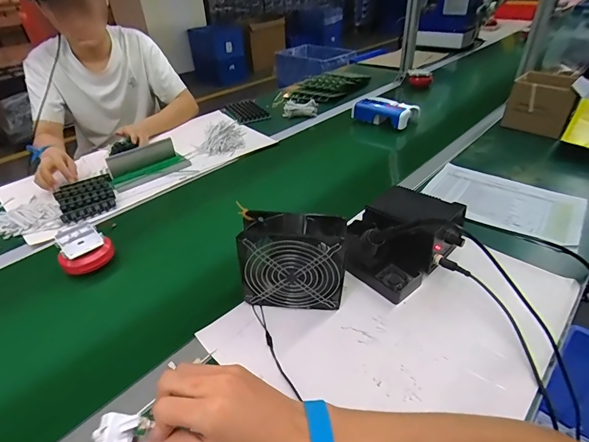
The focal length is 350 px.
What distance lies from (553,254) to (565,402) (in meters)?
0.407

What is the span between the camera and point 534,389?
16.93 inches

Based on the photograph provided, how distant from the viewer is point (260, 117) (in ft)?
3.875

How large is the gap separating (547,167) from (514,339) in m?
0.507

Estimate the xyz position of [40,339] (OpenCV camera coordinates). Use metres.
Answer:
(-0.434, 0.203, 0.602)

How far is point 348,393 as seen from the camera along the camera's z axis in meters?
0.445

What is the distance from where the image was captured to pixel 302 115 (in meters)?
1.179

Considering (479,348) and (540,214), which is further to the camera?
(540,214)

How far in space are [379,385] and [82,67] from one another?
1.179 m

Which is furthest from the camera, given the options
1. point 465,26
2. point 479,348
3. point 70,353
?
point 465,26

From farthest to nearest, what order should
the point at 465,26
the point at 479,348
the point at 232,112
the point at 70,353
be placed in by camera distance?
the point at 465,26 → the point at 232,112 → the point at 70,353 → the point at 479,348

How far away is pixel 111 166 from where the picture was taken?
869mm

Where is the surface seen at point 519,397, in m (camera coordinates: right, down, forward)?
(0.271, 0.212, 0.424)

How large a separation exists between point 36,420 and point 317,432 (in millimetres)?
517

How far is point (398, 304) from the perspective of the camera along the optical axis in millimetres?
549

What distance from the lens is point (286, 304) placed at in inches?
21.40

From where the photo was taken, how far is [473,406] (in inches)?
16.70

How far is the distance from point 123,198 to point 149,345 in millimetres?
338

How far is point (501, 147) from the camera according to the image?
0.925 metres

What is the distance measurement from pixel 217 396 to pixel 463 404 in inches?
12.64

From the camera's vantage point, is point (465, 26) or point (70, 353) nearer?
point (70, 353)

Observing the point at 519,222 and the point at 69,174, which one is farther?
the point at 69,174

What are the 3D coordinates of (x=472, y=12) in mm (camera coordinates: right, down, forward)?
(769, -902, 1524)
